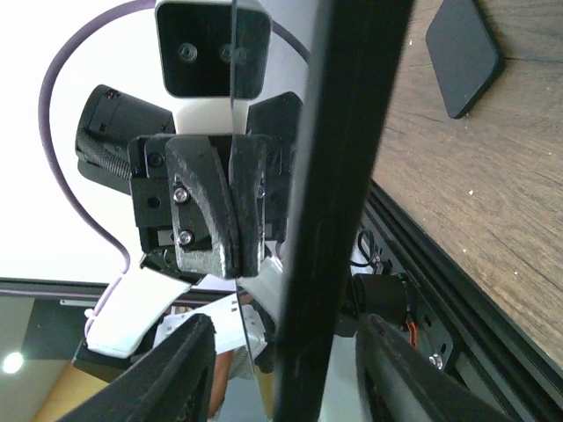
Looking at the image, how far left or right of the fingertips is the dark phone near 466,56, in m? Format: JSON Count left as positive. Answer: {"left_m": -0.175}
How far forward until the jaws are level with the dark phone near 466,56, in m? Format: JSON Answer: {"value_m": 0.290}
